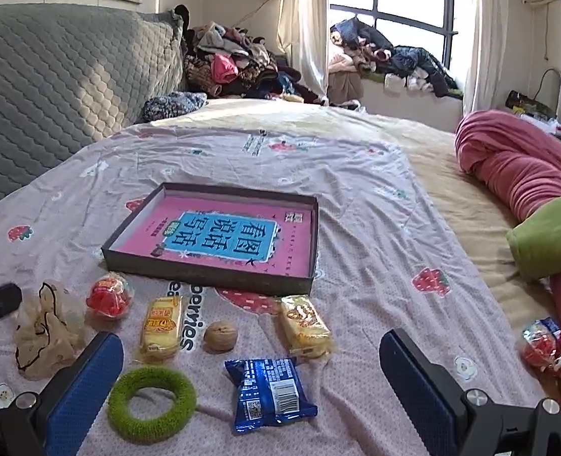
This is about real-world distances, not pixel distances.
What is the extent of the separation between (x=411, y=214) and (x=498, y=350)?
345 millimetres

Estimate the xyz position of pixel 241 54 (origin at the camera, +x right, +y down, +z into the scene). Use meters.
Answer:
(-0.238, -1.169, 1.827)

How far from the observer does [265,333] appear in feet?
1.068

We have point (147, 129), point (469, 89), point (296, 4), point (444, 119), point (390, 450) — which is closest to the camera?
point (390, 450)

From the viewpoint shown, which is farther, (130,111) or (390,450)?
(130,111)

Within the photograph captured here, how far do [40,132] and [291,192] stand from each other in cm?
78.1

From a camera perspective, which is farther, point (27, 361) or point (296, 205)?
point (296, 205)

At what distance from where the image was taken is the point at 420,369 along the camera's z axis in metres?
0.082

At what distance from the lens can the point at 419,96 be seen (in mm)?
2534

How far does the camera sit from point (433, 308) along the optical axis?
14.41 inches

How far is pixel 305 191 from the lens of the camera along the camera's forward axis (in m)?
0.629

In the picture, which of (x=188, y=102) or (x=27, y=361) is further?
(x=188, y=102)

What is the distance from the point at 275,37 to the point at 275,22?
0.147 meters

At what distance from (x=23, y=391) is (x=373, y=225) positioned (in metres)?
0.574

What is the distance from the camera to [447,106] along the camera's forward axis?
2.517 m

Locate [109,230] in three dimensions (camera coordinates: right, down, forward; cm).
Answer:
(-29.6, 0.2, 48.0)

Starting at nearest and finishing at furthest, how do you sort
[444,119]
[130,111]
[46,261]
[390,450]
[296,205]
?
[390,450] < [46,261] < [296,205] < [130,111] < [444,119]

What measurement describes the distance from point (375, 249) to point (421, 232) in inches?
4.98

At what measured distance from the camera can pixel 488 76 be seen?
2176mm

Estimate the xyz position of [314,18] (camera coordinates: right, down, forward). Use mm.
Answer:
(328, -1776, 2174)

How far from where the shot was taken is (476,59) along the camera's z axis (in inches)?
82.79

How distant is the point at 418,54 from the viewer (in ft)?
8.015

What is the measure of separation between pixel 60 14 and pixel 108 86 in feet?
1.259
